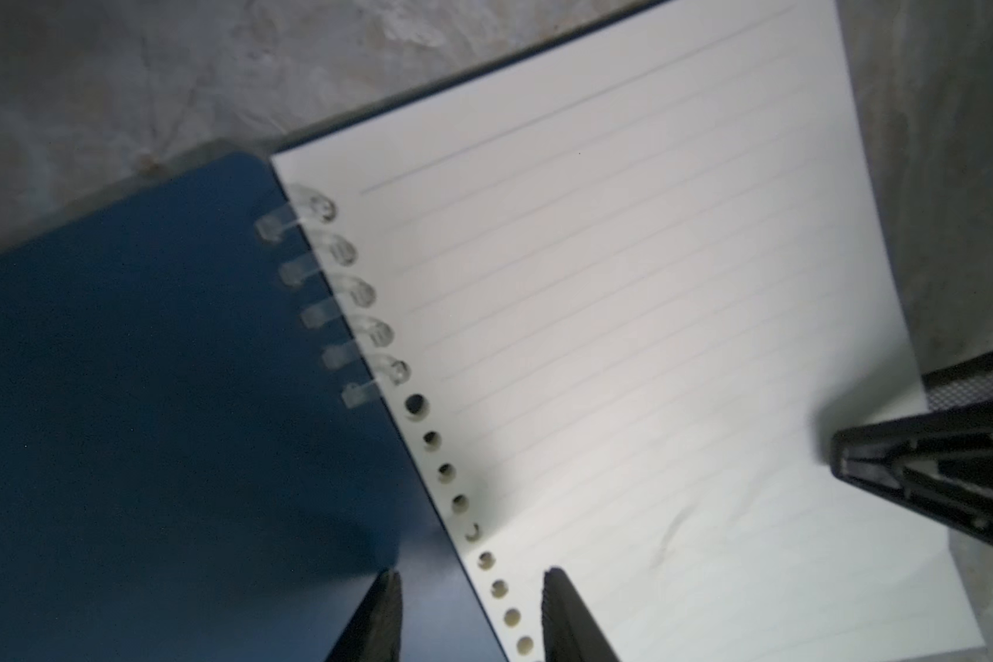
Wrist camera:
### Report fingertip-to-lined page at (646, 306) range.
8.6cm

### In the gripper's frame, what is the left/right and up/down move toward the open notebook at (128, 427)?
left: 8.2cm, up: 3.2cm

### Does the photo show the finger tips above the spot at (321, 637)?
yes

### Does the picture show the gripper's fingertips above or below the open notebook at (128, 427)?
below

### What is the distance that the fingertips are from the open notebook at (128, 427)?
8.9cm

